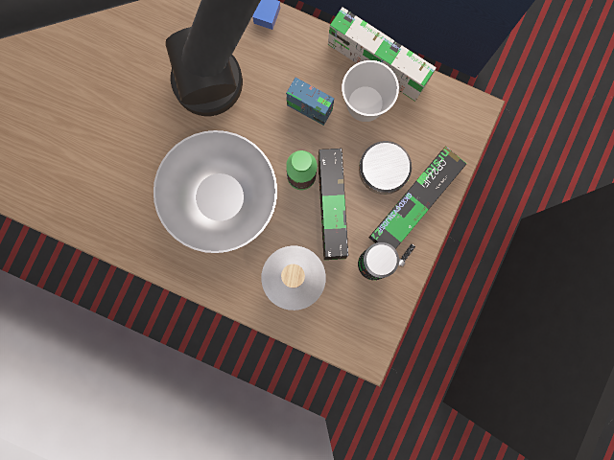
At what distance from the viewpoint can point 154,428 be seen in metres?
1.173

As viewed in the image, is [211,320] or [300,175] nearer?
[300,175]

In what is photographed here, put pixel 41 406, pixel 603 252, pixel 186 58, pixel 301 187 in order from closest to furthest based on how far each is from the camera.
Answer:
pixel 41 406 → pixel 186 58 → pixel 301 187 → pixel 603 252

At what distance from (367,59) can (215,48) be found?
0.305 metres

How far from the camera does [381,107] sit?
1374 mm

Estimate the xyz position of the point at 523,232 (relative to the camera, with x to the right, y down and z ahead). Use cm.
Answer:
(56.7, 0.6, 215.0)

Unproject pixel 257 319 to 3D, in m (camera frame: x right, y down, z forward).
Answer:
(-0.081, 0.147, 1.344)

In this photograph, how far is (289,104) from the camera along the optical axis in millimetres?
1362

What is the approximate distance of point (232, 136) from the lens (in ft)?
4.273

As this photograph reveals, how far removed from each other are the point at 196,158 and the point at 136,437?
1.552 ft

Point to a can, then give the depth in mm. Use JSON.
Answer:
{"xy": [385, 168], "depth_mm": 1333}

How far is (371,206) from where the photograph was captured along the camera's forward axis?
1.362 meters

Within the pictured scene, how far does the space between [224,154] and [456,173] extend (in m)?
0.378

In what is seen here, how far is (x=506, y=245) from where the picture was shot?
223.9 centimetres

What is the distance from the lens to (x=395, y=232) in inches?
51.95

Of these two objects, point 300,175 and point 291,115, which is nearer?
point 300,175

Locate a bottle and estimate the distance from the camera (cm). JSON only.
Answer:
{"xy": [301, 170], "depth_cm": 122.2}

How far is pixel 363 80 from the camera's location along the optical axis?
53.24 inches

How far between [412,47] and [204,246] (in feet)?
3.902
